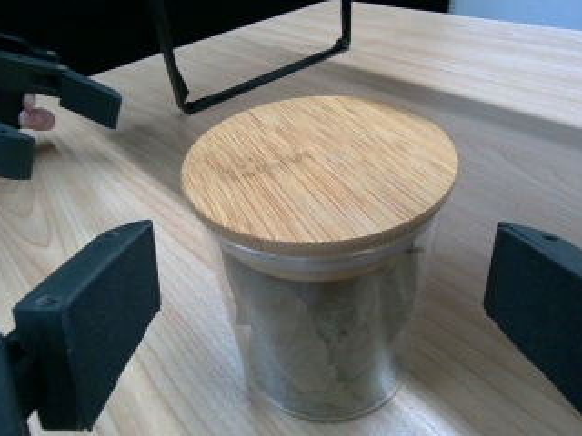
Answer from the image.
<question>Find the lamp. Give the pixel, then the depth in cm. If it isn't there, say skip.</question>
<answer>skip</answer>
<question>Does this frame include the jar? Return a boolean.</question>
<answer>True</answer>
